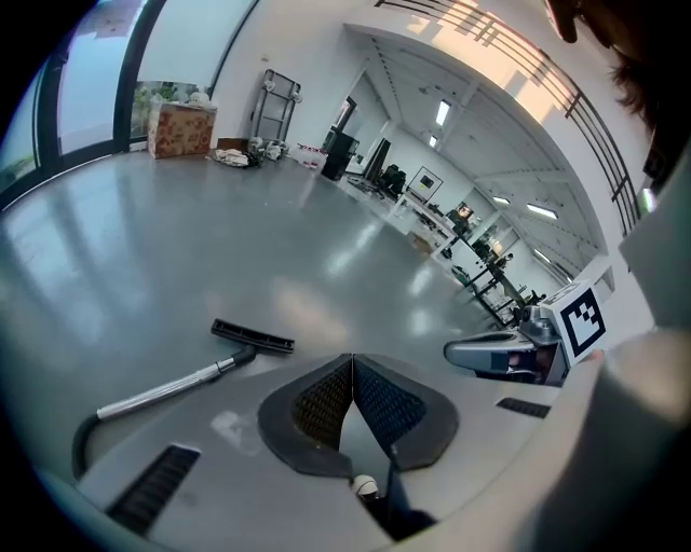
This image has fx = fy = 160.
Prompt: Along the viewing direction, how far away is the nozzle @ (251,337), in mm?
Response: 439 mm

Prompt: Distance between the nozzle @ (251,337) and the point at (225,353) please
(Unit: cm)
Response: 10.0 cm

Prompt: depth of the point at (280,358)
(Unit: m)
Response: 0.487 m

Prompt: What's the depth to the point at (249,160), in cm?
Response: 126.5 cm

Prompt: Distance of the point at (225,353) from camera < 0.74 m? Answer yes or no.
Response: yes

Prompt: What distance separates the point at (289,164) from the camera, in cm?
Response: 192.9 cm

